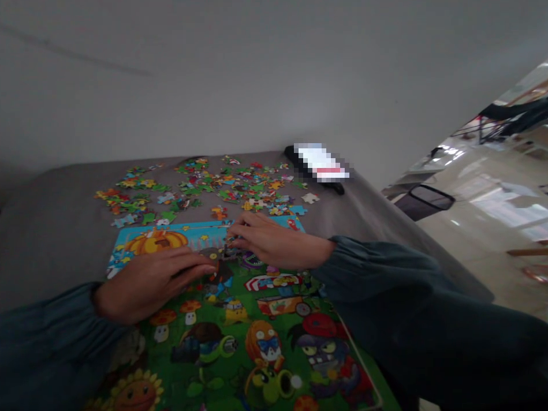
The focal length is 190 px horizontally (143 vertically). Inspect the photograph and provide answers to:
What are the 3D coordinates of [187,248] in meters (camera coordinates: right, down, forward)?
(-0.103, 0.069, 0.209)

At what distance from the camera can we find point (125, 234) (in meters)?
0.26

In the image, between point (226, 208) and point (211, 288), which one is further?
point (226, 208)

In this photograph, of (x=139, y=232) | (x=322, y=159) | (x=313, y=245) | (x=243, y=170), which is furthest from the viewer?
(x=322, y=159)

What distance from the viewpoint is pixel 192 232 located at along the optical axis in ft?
0.95

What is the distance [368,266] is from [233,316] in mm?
170

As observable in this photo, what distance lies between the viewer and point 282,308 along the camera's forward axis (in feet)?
0.77

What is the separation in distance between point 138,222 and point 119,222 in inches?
1.15

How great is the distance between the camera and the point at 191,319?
0.20m

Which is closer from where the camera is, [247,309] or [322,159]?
[247,309]

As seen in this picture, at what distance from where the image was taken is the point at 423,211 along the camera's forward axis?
1283mm

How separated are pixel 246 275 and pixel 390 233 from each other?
10.84 inches

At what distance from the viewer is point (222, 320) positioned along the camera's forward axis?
208mm

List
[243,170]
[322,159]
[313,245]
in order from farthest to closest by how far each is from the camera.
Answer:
[322,159] → [243,170] → [313,245]

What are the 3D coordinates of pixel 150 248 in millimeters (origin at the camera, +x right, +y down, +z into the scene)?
(-184, 86, 254)

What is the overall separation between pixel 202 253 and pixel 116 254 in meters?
0.12

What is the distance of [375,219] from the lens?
38.7 centimetres

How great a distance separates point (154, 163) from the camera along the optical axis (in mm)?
388

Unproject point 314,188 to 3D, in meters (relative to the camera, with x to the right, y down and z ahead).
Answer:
(0.086, -0.051, 0.425)

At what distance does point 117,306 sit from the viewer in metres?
0.14

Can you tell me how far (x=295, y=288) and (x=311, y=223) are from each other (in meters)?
0.15

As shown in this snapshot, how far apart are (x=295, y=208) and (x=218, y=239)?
166 mm

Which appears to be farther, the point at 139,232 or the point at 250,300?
the point at 139,232
